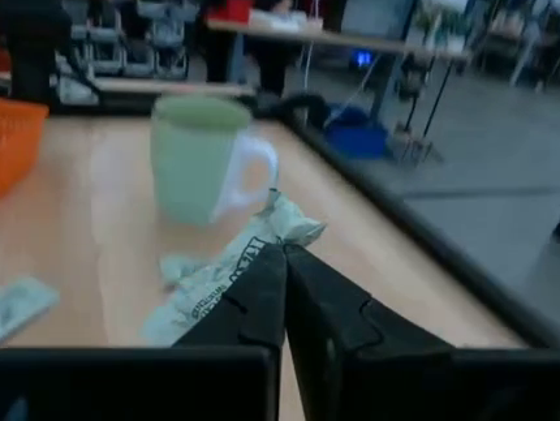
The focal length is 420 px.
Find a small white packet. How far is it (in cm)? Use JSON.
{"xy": [9, 308], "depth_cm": 27.3}
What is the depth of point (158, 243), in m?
0.362
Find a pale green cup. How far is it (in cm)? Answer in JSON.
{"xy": [203, 145], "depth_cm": 33.4}
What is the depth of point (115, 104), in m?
0.588
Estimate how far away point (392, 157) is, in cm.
293.4
